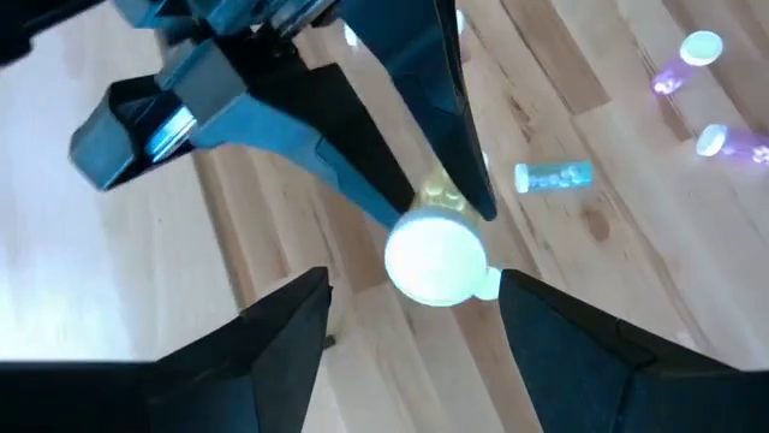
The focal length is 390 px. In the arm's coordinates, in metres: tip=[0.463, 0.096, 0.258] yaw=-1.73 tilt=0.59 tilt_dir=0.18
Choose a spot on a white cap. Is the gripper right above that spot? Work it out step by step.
White cap: at (701, 52)
Going straight down, the gripper lands at: (425, 287)
Error right in the image ≈ 0.196 m
Error up in the image ≈ 0.185 m
Image right, in the arm's axes = (cos(yaw), sin(yaw)) = (cos(-1.73), sin(-1.73)) = (-0.159, -0.987)
Image up, in the arm's axes = (-sin(yaw), cos(yaw)) = (0.987, -0.159)
Move = error right * image right + error up * image up = 0.196 * (-0.159, -0.987) + 0.185 * (0.987, -0.159) = (0.151, -0.223) m
Goal = tip + move = (0.463, 0.096) + (0.151, -0.223) = (0.614, -0.127) m
Distance to move = sqrt(0.151^2 + (-0.223)^2) = 0.269 m
Lined up (within 0.02 m)? 0.269 >= 0.02, so no
